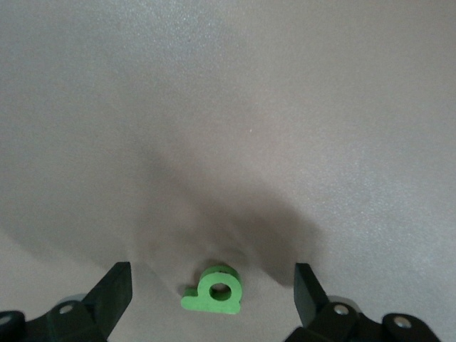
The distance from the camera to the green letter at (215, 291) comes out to 6 in.
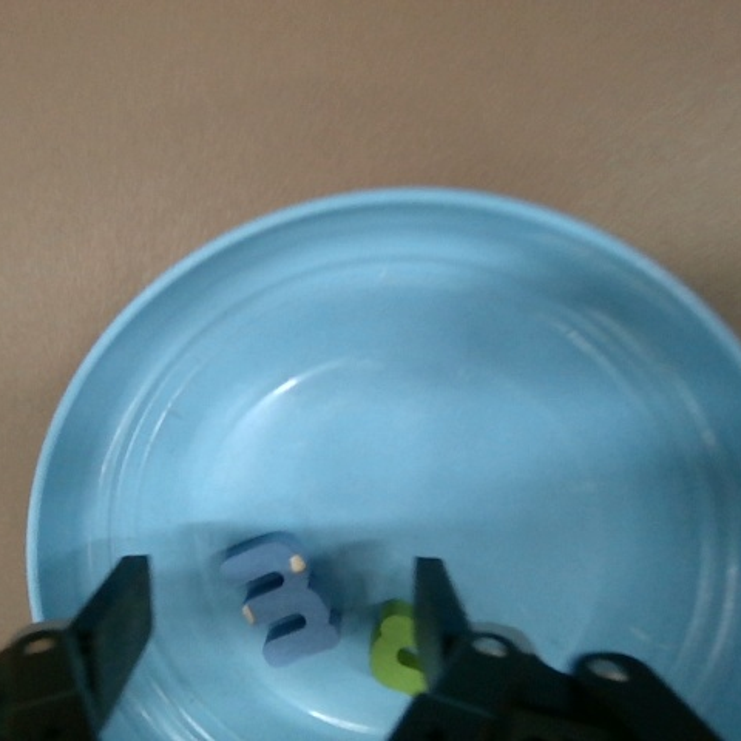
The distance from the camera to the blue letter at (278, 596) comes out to 7 in.
